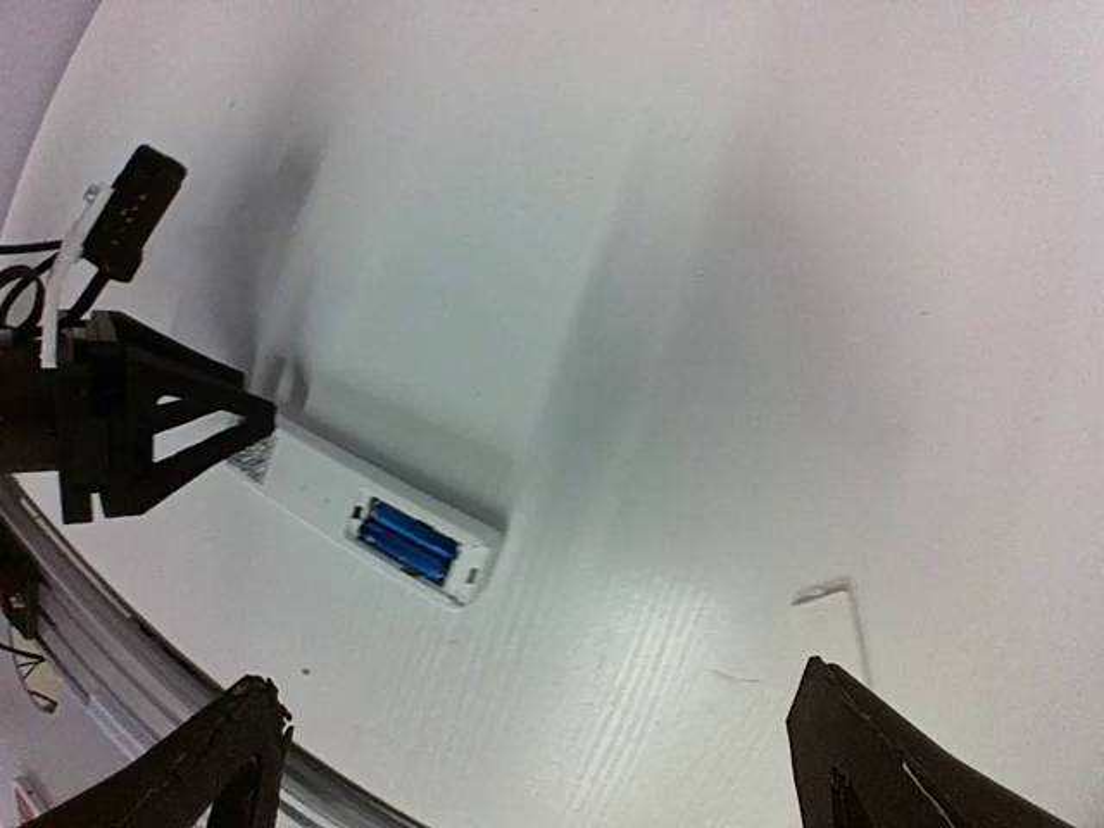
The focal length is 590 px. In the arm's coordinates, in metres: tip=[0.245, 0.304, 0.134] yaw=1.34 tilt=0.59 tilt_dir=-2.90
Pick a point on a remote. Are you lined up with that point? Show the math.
Remote: at (328, 483)
Where the gripper would land: (640, 565)
Offset right in the image ~ -0.130 m
Offset up in the image ~ 0.033 m
Image right, in the arm's axes = (cos(yaw), sin(yaw)) = (cos(1.34), sin(1.34)) = (0.229, 0.973)
Image up, in the arm's axes = (-sin(yaw), cos(yaw)) = (-0.973, 0.229)
Move = offset right * image right + offset up * image up = -0.130 * (0.229, 0.973) + 0.033 * (-0.973, 0.229) = (-0.062, -0.119) m
Goal = tip + move = (0.245, 0.304) + (-0.062, -0.119) = (0.183, 0.185) m
Distance to move = sqrt((-0.062)**2 + (-0.119)**2) = 0.134 m
Lined up (within 0.02 m)? 0.134 >= 0.02, so no
